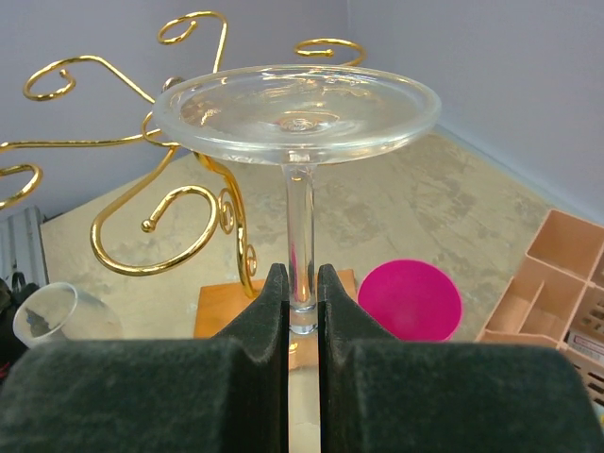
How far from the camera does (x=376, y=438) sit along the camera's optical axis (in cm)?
3.0

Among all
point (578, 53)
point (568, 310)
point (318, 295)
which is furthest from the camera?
point (578, 53)

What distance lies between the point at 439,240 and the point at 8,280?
683 millimetres

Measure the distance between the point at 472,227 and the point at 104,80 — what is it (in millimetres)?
648

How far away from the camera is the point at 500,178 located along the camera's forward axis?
0.595 metres

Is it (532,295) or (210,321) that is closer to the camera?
(532,295)

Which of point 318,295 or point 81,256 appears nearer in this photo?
point 318,295

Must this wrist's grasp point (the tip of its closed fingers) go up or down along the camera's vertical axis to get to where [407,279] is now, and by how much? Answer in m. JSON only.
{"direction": "down", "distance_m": 0.028}

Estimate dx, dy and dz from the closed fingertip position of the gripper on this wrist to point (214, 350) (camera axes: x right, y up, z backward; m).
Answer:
(-0.007, 0.005, 0.115)

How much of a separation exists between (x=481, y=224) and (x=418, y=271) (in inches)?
10.64

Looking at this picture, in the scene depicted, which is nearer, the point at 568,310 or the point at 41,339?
the point at 41,339

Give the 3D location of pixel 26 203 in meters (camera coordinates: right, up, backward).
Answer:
(-0.532, 0.053, -0.692)

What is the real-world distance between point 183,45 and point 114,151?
0.782ft

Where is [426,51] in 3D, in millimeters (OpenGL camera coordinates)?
(212, 324, -661)

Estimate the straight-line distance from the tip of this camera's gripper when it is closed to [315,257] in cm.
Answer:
39.7

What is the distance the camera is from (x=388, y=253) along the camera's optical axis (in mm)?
533

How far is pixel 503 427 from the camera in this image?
0.030m

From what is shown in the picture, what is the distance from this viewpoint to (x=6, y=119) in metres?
0.594

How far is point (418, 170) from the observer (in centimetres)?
63.2

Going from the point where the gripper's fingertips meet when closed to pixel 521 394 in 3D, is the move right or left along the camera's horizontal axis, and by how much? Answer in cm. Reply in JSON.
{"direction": "right", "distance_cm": 1.9}

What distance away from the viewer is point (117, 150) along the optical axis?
711 mm

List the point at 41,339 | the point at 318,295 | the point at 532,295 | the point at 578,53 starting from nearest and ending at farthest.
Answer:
the point at 318,295 → the point at 41,339 → the point at 532,295 → the point at 578,53

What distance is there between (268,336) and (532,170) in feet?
2.094

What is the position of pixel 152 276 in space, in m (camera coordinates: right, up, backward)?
(-0.238, -0.069, -0.563)

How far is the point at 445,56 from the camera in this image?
629mm

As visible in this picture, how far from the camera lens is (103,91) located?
0.636 meters

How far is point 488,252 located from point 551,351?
20.83 inches
